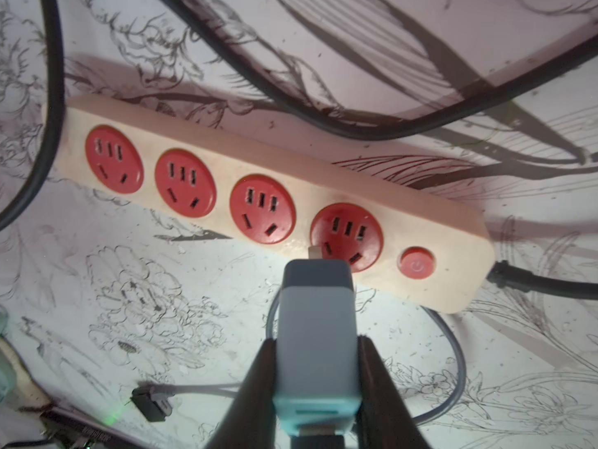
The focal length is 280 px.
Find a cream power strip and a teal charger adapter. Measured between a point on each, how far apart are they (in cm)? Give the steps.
Cream power strip: at (454, 220), depth: about 12.6 cm
Teal charger adapter: at (317, 328), depth: about 8.8 cm
Difference in the image plane: about 6.9 cm
Depth difference = 12.6 - 8.8 = 3.8 cm
Total distance = sqrt(difference in the image plane^2 + depth difference^2) = sqrt(6.9^2 + 3.8^2) = 7.9 cm
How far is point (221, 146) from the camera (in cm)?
14.4
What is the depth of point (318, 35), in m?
0.13
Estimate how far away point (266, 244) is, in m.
0.15
